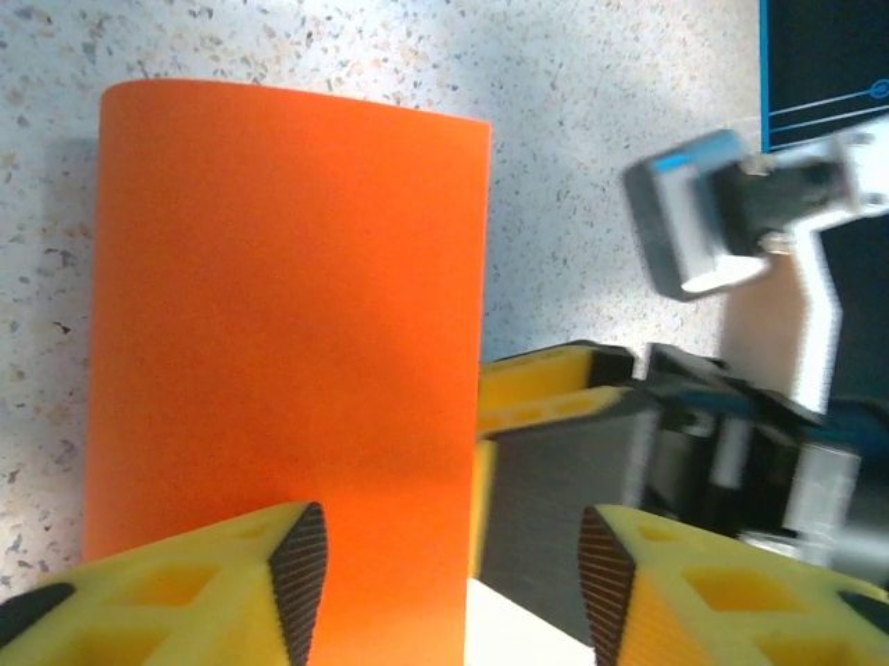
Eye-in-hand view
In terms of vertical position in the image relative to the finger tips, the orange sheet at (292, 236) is further up.
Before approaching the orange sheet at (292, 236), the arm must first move 1.1 inches to the left and 1.8 inches up.
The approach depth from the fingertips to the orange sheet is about 1.0 inches.
